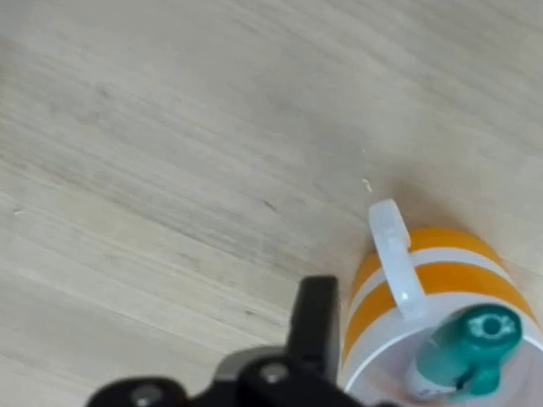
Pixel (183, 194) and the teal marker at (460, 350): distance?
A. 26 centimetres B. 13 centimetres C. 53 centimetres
B
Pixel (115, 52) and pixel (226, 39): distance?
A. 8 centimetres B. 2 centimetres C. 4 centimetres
C
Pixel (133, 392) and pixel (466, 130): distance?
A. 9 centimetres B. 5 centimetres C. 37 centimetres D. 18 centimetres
D
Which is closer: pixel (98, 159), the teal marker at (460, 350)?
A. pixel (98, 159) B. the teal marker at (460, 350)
B
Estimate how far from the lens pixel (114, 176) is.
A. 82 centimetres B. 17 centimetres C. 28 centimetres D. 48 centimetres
C
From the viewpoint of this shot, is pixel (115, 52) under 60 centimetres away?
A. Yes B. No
A
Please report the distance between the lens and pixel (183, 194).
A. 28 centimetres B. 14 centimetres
A
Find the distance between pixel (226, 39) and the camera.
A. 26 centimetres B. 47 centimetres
A
